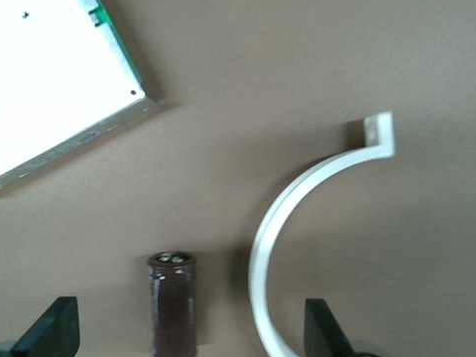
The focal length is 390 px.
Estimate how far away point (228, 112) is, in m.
0.239
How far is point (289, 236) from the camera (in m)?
0.244
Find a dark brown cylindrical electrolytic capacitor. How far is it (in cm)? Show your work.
Position in the image: (171, 269)
Edges: (152, 309), (193, 309)
Size in the image = 193 − 152 = 41 px
Actual size ≈ 2.4 cm
Depth = focal length × actual size ÷ size in the image = 390 × 2.4 ÷ 41 = 22.8 cm
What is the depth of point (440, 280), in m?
0.245
